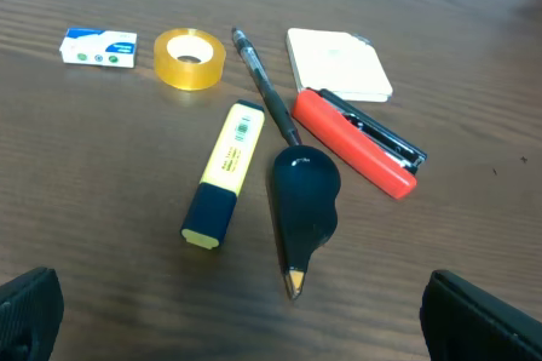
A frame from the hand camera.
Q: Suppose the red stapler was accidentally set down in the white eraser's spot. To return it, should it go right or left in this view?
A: Right.
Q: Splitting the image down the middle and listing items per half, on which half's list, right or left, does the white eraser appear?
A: Left.
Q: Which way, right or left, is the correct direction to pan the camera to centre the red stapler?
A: Right.
